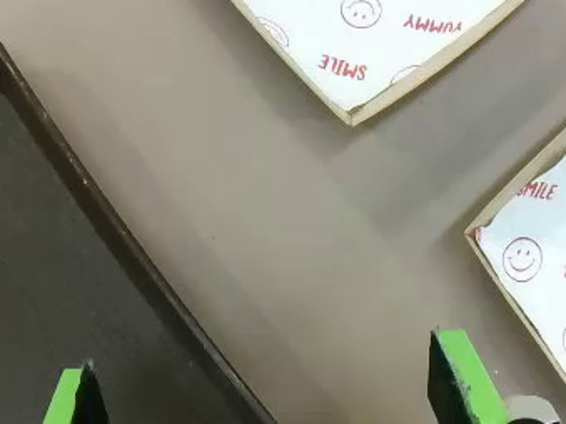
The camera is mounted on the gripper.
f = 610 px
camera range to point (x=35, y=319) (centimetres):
25.2
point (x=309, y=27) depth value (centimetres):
25.2
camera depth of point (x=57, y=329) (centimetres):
25.0
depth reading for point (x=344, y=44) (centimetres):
25.0
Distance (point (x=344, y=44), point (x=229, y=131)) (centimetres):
6.2
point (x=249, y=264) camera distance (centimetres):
25.0
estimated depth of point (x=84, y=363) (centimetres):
24.8
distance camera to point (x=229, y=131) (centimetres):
25.5
